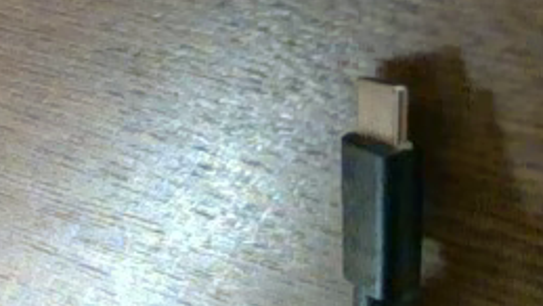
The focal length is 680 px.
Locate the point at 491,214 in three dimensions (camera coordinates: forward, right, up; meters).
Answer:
(0.080, 0.027, -0.008)

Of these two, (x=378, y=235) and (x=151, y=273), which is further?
(x=151, y=273)

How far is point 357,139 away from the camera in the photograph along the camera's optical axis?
0.266 ft

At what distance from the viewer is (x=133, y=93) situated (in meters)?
0.111

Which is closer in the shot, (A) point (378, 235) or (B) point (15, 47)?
(A) point (378, 235)

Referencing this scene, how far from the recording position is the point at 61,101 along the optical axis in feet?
0.408

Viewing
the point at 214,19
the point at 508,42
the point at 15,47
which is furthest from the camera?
the point at 15,47

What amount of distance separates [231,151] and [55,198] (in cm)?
5.1

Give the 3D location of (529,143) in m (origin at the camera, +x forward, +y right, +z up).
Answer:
(0.073, 0.029, 0.001)

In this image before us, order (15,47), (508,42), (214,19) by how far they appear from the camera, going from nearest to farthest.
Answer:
(508,42) < (214,19) < (15,47)

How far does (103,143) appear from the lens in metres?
0.122

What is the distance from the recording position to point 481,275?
0.277 ft

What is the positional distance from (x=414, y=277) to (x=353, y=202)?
1.3 cm

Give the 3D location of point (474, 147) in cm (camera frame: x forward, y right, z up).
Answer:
(7.7, 2.4, 0.1)

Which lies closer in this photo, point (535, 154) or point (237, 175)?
point (535, 154)

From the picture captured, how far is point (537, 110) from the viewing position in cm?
7.0

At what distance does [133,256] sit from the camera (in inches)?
5.20

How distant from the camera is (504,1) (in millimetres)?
68

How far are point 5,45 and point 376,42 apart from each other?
76mm

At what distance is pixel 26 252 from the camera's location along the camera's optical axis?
156 millimetres

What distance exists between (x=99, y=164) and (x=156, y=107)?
22 millimetres

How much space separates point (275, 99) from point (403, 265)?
28mm
